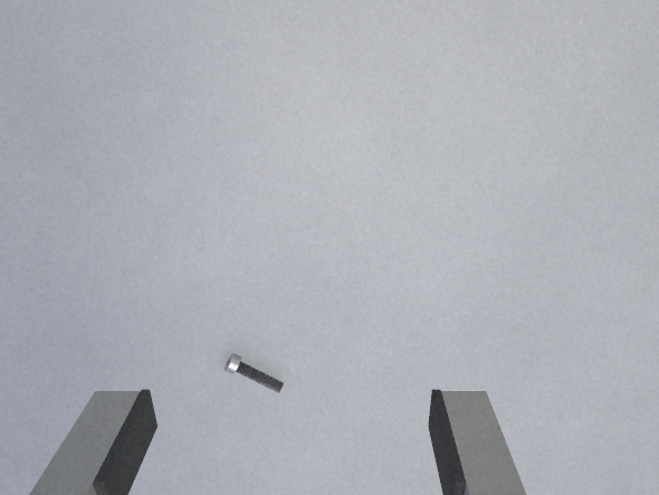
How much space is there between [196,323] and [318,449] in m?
0.084

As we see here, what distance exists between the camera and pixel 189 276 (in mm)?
190

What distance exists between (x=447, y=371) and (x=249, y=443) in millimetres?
96

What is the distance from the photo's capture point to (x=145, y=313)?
0.197m

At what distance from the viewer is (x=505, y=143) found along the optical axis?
165 mm

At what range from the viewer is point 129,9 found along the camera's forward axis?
15.1 cm

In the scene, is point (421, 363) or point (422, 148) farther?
point (421, 363)

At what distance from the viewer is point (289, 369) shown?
207mm

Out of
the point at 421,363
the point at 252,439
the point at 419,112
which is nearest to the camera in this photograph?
the point at 419,112

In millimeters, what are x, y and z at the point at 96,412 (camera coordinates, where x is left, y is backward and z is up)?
(47, -100, -33)

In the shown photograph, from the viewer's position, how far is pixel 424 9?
148mm

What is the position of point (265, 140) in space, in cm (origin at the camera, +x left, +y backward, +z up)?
(2.2, -16.7, 3.6)

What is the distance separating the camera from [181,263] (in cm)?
18.7

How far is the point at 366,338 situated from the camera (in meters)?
0.200

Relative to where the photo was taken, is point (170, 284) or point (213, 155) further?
point (170, 284)

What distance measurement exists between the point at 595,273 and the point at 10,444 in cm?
26.5

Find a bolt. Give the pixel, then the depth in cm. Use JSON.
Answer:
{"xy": [251, 373], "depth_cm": 20.2}

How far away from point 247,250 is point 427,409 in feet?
0.347
